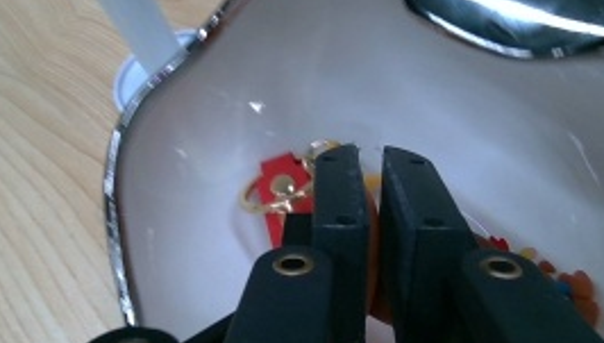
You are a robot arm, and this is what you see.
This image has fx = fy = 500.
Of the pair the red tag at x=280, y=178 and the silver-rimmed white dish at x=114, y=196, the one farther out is the red tag.
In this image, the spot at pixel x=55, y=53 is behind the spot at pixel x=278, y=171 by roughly 137 millimeters.
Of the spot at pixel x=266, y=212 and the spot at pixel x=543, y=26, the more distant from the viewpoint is the spot at pixel x=266, y=212.
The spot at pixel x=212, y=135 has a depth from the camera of 139 millimeters.
